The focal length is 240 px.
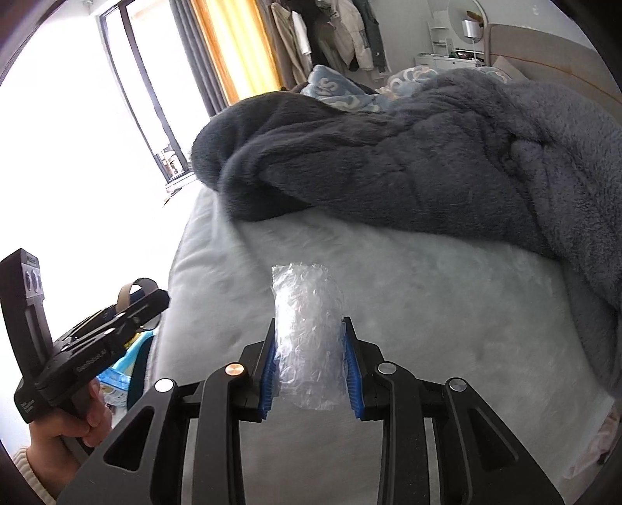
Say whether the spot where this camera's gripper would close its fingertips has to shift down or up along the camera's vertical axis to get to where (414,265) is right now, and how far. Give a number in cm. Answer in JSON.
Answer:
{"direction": "up", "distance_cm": 3.2}

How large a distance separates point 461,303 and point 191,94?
2.434 m

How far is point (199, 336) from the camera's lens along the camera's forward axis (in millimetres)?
218

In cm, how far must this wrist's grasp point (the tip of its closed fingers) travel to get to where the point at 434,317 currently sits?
11.9

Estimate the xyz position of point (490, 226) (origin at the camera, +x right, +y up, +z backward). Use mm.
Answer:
(200, 40, -210)

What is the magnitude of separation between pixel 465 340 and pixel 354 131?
0.946 ft

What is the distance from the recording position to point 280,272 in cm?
12.7

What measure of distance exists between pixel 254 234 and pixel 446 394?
0.311 metres

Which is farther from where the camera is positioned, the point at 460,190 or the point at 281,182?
the point at 281,182

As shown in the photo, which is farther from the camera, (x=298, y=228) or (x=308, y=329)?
(x=298, y=228)

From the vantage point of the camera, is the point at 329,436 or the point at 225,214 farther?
the point at 225,214

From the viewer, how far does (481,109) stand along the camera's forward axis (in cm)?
22.4

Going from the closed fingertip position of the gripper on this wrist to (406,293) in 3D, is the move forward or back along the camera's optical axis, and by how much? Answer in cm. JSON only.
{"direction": "forward", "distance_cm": 7.9}

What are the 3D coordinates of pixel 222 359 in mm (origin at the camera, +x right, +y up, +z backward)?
(-80, -89, -193)

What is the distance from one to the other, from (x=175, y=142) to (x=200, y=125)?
29.0cm

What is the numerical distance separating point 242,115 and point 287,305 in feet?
1.106

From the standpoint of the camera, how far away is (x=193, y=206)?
490mm

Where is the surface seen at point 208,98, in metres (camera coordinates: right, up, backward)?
(-0.788, 1.251, -1.391)

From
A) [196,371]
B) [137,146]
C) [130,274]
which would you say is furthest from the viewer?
[137,146]

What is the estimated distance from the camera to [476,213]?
21.1 cm

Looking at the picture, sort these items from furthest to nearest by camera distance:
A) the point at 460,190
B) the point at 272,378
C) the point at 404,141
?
the point at 404,141 → the point at 460,190 → the point at 272,378

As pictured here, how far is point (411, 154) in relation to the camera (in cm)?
25.2

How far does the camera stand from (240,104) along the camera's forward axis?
320 mm

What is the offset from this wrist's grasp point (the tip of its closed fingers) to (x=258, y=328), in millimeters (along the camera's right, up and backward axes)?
(-50, -26, -84)

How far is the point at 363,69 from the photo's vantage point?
1461 mm

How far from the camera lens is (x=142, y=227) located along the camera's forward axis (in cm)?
148.3

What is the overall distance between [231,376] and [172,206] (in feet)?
6.803
